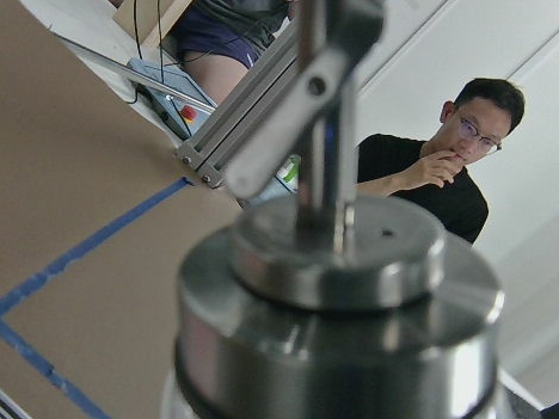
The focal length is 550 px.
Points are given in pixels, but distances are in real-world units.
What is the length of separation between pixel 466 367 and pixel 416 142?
1614 mm

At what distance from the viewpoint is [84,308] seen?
37.9 cm

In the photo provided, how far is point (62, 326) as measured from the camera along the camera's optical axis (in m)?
0.352

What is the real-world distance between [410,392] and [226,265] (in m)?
0.069

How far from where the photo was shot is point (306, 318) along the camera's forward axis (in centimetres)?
15.6

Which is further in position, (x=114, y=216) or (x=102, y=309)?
(x=114, y=216)

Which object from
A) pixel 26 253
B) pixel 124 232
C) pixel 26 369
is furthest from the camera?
pixel 124 232

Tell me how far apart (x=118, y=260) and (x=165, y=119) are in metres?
0.604

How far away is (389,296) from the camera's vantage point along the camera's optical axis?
0.157 metres

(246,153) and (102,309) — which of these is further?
(102,309)

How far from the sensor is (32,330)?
33.3 cm

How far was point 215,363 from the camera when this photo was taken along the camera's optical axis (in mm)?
160

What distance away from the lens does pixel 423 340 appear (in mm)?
152

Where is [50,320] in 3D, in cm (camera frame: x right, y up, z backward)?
(-14.6, -7.1, -34.9)

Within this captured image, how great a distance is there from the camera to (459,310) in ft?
0.541

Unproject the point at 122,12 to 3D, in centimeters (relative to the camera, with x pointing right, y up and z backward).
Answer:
(-36.4, 45.6, -126.9)

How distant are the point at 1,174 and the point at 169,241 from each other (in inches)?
6.35

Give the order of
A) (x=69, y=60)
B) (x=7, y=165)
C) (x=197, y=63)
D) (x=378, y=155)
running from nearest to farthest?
(x=7, y=165) → (x=69, y=60) → (x=197, y=63) → (x=378, y=155)

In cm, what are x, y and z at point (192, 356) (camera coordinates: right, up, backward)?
(-2.6, -4.5, -16.8)

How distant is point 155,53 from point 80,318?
1.058 metres

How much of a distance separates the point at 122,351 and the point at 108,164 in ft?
0.766

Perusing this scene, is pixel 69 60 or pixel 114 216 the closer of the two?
pixel 114 216

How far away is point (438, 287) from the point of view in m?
0.172
